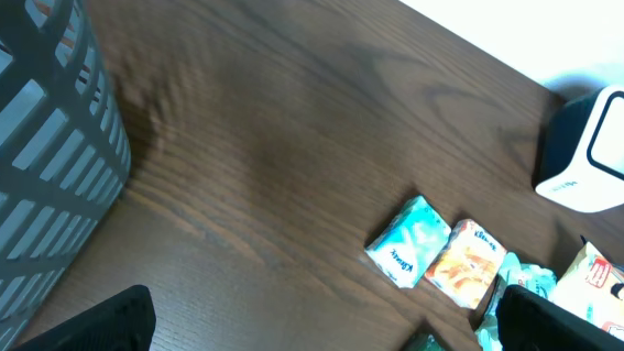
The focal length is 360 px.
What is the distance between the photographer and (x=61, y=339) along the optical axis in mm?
69

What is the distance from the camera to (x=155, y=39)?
356 millimetres

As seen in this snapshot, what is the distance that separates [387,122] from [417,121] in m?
0.04

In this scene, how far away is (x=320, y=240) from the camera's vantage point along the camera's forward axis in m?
0.34

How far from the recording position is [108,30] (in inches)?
13.67

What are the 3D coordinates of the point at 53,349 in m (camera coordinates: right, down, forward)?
(-0.048, 0.032, 0.066)

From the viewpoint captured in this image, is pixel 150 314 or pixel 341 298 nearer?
pixel 150 314

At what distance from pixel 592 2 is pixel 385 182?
0.28m

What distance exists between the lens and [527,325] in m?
0.08

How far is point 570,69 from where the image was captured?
1.398ft

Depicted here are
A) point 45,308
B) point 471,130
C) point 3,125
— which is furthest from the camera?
point 471,130

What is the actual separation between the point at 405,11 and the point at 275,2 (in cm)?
16.0

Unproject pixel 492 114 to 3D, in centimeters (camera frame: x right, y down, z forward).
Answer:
(22.1, -7.4, 42.9)

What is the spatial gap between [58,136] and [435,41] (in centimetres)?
40.8

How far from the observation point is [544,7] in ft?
1.23

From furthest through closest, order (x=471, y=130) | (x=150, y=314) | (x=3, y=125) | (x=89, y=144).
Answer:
(x=471, y=130), (x=89, y=144), (x=3, y=125), (x=150, y=314)

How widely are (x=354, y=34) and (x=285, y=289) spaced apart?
28.9 cm

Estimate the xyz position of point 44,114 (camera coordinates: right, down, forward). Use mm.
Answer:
(-110, -25, 149)

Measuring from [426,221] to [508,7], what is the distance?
263 millimetres

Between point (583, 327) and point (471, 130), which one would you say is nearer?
point (583, 327)

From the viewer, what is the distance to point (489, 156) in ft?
1.35

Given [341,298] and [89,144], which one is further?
[341,298]

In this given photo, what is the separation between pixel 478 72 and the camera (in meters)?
0.44
